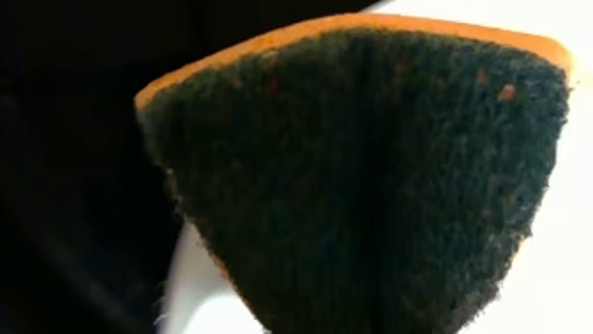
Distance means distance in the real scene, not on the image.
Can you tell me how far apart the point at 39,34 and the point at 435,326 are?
11.7 centimetres

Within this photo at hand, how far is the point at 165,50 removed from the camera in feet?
0.48

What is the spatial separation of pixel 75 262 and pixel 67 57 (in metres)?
0.05

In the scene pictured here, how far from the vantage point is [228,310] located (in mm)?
155

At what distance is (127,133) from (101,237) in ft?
0.09

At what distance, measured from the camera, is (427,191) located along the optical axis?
64 millimetres

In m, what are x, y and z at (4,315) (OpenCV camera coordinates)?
(-0.068, 0.035, 0.146)

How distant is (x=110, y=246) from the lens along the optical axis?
0.488 feet

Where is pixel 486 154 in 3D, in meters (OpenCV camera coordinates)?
(0.022, -0.001, 0.063)

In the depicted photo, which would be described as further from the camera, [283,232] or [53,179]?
[53,179]

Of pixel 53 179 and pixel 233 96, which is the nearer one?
pixel 233 96

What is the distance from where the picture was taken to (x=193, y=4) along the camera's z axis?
0.15m

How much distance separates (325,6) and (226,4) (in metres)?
0.03

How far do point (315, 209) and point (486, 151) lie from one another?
0.81 inches

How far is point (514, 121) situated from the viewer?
63mm

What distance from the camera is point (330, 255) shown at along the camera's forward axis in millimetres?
65

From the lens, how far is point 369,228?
0.07 m

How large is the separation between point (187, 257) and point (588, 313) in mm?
121

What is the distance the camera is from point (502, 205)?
64mm

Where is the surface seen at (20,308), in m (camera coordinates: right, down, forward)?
(-0.064, 0.033, 0.146)

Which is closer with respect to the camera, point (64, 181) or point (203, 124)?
point (203, 124)
